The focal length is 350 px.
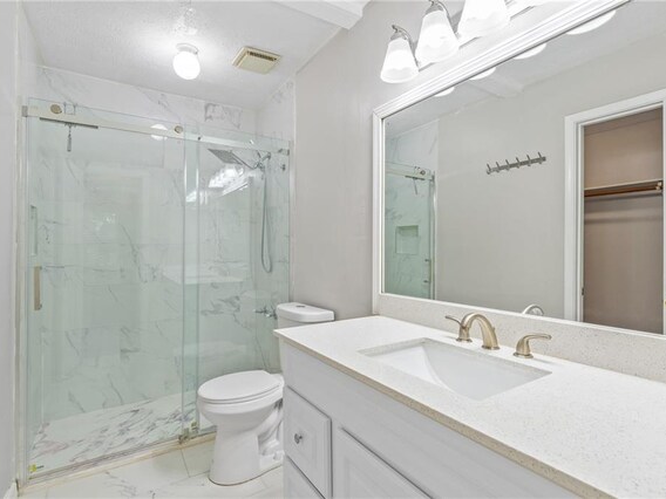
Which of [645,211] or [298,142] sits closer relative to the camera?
[645,211]

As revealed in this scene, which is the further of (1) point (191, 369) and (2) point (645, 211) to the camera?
(1) point (191, 369)

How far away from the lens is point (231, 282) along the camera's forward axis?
2308mm

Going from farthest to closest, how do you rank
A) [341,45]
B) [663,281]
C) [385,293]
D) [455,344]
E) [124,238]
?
[124,238]
[341,45]
[385,293]
[455,344]
[663,281]

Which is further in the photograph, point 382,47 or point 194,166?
point 194,166

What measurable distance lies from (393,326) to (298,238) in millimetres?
1164

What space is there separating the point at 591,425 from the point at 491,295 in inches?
23.9

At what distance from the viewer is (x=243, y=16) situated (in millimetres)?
1772

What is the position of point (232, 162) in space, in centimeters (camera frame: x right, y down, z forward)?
(-66, -57, 229)

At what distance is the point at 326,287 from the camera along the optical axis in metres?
2.01

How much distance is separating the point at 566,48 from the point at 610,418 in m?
0.94

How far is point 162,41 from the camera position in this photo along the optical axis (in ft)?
6.50

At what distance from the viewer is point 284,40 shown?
1.99m

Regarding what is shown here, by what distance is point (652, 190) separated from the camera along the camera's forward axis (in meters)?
0.80

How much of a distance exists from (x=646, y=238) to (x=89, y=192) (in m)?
2.62

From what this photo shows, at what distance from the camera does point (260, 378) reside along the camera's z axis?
73.2 inches

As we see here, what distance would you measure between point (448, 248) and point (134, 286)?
199 cm

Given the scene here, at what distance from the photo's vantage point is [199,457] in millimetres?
1877

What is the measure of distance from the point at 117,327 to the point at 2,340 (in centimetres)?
82

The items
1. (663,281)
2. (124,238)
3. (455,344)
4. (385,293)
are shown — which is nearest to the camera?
(663,281)

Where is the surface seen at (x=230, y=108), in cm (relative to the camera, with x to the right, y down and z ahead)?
(-86, -119, 292)

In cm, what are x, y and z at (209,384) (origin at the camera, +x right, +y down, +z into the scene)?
(-63, 69, 177)

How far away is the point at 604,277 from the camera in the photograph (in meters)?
0.89
